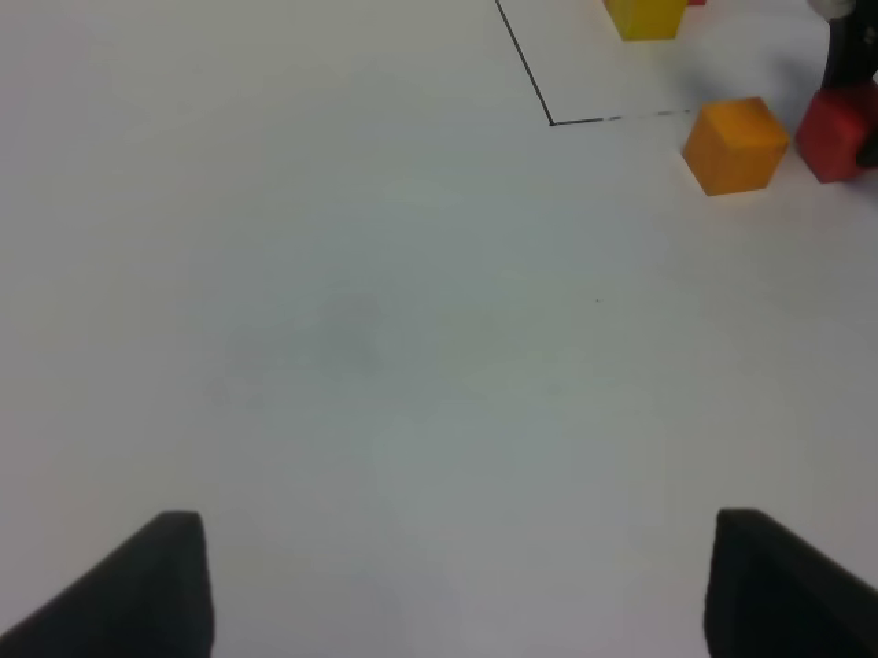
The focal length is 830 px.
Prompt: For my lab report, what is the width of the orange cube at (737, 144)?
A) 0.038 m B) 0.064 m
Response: B) 0.064 m

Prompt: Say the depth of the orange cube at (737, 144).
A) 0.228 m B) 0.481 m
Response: B) 0.481 m

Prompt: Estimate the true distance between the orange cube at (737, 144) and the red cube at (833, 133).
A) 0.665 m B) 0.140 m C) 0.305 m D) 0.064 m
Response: D) 0.064 m

